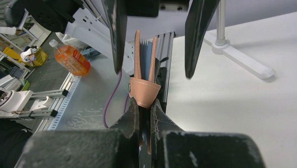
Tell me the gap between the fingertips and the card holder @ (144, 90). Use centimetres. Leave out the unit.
3.3
